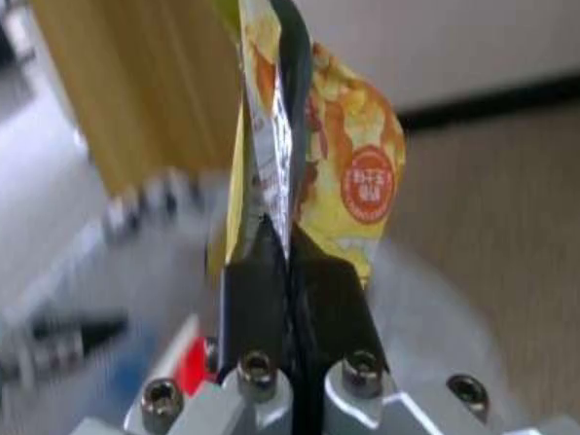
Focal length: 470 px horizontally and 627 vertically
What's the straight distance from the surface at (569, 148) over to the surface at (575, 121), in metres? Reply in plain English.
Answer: Between the surface at (569, 148) and the surface at (575, 121), the distance is 0.074m.
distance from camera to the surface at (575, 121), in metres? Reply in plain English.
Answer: The camera depth at the surface at (575, 121) is 0.927m.
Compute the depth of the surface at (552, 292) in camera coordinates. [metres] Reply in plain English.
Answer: The range from the camera to the surface at (552, 292) is 0.670m.
